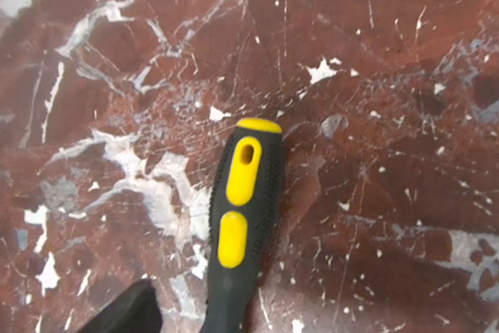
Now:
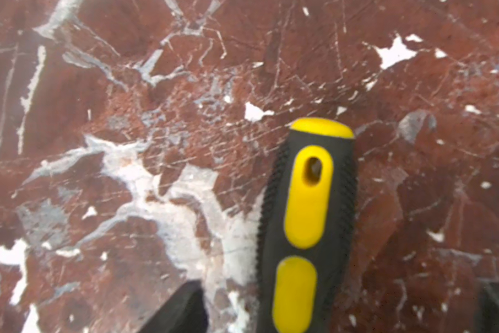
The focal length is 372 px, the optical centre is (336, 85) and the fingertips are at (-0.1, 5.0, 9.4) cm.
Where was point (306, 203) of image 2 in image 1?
[241, 176]
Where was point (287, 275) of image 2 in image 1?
[227, 224]
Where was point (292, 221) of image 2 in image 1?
[231, 188]
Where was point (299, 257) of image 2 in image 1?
[235, 212]
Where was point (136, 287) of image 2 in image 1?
[126, 240]
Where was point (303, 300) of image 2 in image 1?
[238, 242]
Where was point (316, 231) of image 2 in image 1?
[247, 194]
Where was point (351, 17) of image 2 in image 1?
[290, 45]
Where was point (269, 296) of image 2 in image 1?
[216, 241]
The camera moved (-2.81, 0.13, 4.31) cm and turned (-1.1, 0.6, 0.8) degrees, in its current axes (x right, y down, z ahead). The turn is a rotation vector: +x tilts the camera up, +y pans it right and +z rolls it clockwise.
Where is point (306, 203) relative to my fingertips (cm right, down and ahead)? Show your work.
Same point in image 1: (241, 176)
Lens distortion: small
With the camera's turn undone = (241, 176) rotated by (1.1, -0.6, -0.8) degrees = (239, 170)
Parallax in x = 239 - 306 = -67 px
Pixels from centre = 239 - 336 = -97 px
Depth = (focal length × move right - pixels from centre × move ahead) / parallax = (372 × (-2.81) - (-97) × 4.31) / (-67) = (-1045.32 - (-418.07)) / (-67) = -627.25 / (-67) = 9.4 cm
Right of the camera ≈ -0.8 cm
Down from the camera ≈ 2.8 cm
From the fingertips = (right, down, depth) - fingertips = (-0.8, 2.8, 9.4) - (-0.1, 5.0, 9.4) = (-0.7, -2.2, 0.0) cm
Between the fingers? no
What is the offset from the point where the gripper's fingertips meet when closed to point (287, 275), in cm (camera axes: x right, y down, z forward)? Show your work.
Same point in image 1: (227, 224)
Lens distortion: small
With the camera's turn undone = (227, 224) rotated by (1.1, -0.6, -0.8) degrees = (225, 218)
Parallax in x = 225 - 287 = -62 px
Pixels from centre = 225 - 336 = -111 px
Depth = (focal length × move right - pixels from centre × move ahead) / parallax = (372 × (-2.81) - (-111) × 4.31) / (-62) = (-1045.32 - (-478.41)) / (-62) = -566.91 / (-62) = 9.1 cm
Right of the camera ≈ -1.2 cm
Down from the camera ≈ 4.3 cm
From the fingertips = (right, down, depth) - fingertips = (-1.2, 4.3, 9.1) - (-0.1, 5.0, 9.4) = (-1.1, -0.7, -0.3) cm
Between the fingers? yes
